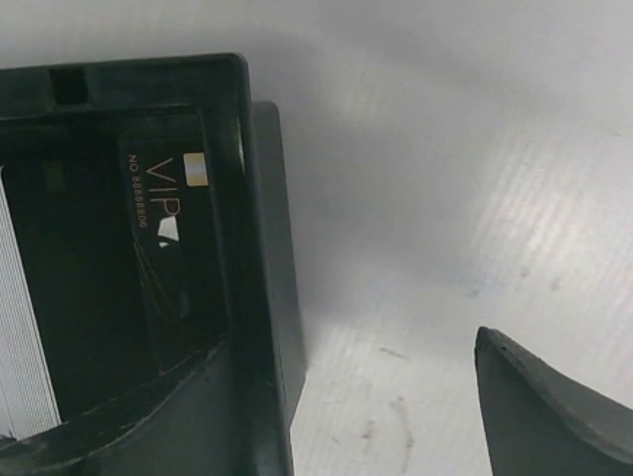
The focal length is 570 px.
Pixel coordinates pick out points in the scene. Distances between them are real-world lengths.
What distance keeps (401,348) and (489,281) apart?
4.0cm

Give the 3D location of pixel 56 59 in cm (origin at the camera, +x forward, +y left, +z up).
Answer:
(19.6, 8.4, 5.8)

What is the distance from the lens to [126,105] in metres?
0.13

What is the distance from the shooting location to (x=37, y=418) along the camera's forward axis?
0.16 m

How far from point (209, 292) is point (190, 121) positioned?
42 mm

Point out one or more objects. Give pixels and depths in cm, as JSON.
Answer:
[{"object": "dark VIP card", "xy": [169, 232], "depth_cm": 14.7}]

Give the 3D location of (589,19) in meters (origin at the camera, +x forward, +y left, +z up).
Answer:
(0.178, -0.087, 0.070)

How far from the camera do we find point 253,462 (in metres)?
0.14

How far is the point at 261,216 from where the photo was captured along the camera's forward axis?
135mm

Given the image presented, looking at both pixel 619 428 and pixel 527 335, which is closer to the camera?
pixel 619 428

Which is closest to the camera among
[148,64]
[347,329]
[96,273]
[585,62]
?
[148,64]

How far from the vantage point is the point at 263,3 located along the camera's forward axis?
18.3cm

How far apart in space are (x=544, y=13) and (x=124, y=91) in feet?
0.43

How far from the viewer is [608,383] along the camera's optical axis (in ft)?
0.66

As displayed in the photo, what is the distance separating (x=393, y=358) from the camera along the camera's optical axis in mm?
208

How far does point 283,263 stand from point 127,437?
119mm

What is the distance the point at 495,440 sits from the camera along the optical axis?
12.3cm

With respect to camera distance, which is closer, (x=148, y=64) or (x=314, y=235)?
(x=148, y=64)
